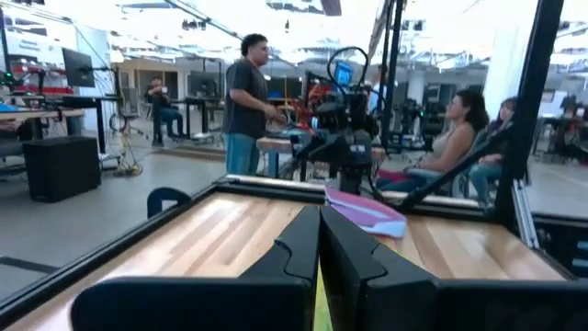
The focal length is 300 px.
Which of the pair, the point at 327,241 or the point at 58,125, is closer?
the point at 327,241

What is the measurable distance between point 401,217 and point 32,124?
3930 millimetres

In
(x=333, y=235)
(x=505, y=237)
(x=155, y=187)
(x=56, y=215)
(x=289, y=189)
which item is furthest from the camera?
(x=155, y=187)

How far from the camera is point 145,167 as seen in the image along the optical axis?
13.987ft

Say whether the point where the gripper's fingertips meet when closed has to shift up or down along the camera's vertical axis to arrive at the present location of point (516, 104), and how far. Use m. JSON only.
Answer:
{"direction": "up", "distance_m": 0.156}

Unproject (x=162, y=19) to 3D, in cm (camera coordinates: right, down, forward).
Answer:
(-214.7, -237.6, 472.8)

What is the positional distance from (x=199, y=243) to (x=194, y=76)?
509.2cm

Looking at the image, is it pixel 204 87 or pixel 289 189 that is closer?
pixel 289 189

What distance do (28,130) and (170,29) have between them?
8.608 feet

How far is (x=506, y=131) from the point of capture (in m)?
0.64

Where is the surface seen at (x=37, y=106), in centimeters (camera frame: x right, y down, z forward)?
(-281.7, -67.3, 320.1)

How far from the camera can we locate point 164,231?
57.5cm

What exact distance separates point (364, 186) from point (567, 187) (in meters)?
4.19

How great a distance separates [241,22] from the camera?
15.383 ft

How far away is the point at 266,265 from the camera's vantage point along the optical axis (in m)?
0.06

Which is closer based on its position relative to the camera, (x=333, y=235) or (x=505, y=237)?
(x=333, y=235)

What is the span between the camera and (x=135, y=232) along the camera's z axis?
20.89 inches

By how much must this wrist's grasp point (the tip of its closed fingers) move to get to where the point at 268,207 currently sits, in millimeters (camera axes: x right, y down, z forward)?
(-77, 77, 620)

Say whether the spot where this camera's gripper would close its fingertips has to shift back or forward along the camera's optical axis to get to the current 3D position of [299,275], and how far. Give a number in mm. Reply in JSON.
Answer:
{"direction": "back", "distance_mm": 51}

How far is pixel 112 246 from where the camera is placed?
0.48 meters

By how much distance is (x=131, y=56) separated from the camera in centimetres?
486.5

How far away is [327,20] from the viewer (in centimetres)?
451.8

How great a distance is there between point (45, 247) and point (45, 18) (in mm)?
3420

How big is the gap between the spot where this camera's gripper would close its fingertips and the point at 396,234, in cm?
53.2

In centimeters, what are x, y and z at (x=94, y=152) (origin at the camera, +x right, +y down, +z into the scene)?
(-222.5, -17.5, 324.9)

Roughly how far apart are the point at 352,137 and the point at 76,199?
3.37 metres

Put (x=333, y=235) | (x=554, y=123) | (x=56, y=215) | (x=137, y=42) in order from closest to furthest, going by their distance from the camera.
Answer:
(x=333, y=235), (x=56, y=215), (x=554, y=123), (x=137, y=42)
